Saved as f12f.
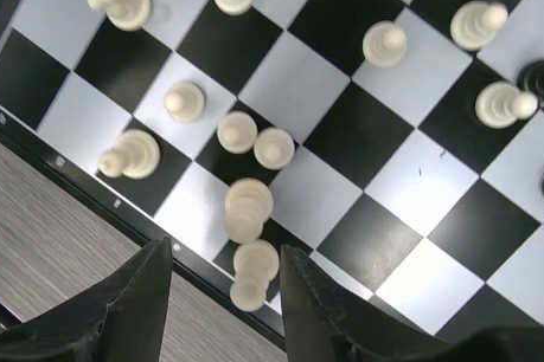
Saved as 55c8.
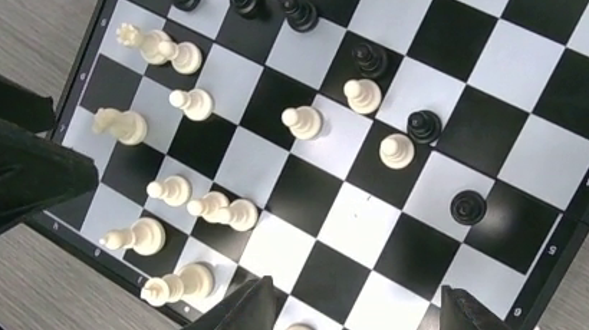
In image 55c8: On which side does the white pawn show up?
left

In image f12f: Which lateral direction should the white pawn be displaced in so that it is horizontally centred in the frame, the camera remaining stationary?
left

